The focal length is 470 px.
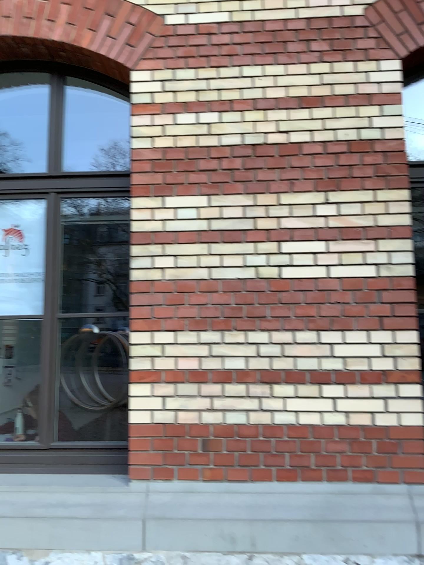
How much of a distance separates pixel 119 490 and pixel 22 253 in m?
1.57

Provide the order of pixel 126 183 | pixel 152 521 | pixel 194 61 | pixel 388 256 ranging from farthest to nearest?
pixel 126 183 > pixel 194 61 > pixel 388 256 > pixel 152 521

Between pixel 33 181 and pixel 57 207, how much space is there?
0.78 feet

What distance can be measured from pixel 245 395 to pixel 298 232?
0.95 meters

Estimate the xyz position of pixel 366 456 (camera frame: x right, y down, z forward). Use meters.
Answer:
(0.82, 0.95, 2.46)

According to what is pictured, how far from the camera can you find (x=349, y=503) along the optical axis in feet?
7.79

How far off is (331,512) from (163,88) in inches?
98.5

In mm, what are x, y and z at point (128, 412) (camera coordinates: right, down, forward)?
(-452, 743, 2551)

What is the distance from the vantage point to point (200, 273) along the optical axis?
8.63 ft

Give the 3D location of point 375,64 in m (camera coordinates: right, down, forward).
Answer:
(0.96, -1.24, 2.72)

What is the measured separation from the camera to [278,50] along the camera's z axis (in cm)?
277

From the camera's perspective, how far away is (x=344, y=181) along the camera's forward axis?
104 inches

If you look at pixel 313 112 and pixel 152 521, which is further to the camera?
pixel 313 112

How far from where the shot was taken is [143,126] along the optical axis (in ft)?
8.98

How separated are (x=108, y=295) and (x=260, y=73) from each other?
162cm

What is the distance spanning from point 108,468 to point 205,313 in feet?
3.48

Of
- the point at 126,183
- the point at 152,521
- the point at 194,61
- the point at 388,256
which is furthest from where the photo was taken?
the point at 126,183

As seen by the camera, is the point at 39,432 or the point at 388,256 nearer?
the point at 388,256

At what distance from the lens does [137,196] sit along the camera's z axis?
2.69 metres

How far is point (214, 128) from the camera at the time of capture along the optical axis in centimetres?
273

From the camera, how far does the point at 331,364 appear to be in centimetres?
253

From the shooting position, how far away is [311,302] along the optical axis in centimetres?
258

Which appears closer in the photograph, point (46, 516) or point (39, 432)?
point (46, 516)
